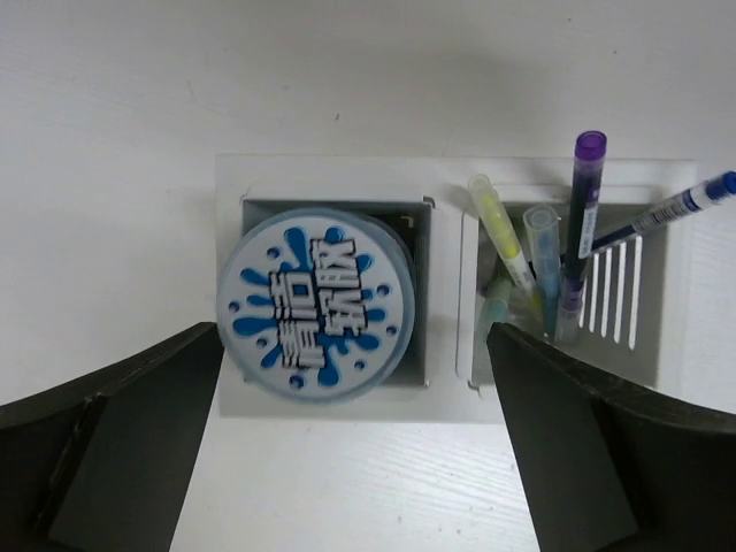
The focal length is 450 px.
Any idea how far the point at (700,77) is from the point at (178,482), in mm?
365

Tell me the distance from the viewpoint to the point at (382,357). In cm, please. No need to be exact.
15

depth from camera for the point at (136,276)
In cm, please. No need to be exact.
31

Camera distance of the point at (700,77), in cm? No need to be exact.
29

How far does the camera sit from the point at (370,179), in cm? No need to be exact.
18

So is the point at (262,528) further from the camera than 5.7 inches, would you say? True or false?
true

